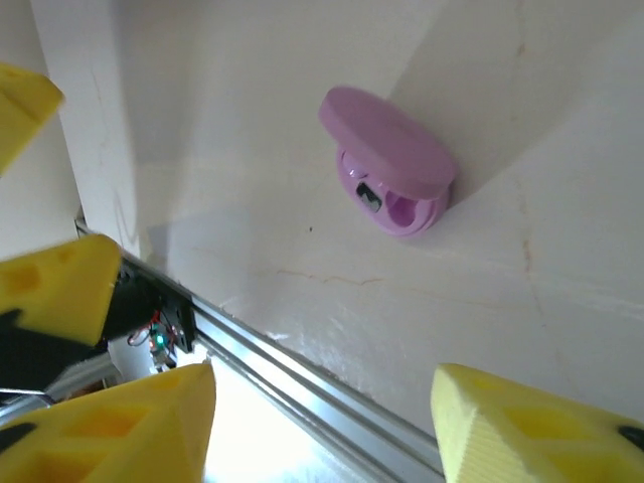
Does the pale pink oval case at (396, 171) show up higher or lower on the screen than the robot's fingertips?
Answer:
higher
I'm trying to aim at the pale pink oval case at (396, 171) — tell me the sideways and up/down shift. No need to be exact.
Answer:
2cm to the right; 3cm up
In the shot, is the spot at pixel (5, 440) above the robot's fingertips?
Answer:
no
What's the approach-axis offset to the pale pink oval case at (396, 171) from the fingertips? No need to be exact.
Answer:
~6cm
